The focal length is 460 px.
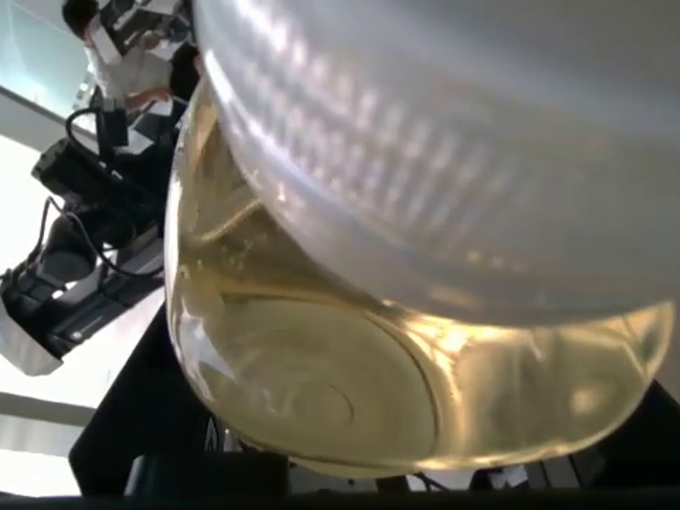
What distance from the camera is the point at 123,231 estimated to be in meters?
0.548

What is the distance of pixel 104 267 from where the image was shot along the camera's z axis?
0.579m

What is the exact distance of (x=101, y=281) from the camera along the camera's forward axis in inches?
23.28

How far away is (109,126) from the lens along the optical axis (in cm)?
49.9

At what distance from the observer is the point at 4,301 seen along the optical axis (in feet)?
1.890

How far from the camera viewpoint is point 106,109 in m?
0.490

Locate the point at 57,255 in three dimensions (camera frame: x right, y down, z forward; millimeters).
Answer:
(-346, 1, 545)

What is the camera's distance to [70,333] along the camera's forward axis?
622mm

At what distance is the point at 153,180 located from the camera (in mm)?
535

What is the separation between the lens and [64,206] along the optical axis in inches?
20.39

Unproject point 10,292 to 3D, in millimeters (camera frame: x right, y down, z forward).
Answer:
(-430, 49, 578)

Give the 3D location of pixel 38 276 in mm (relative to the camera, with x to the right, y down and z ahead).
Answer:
(-383, 28, 565)
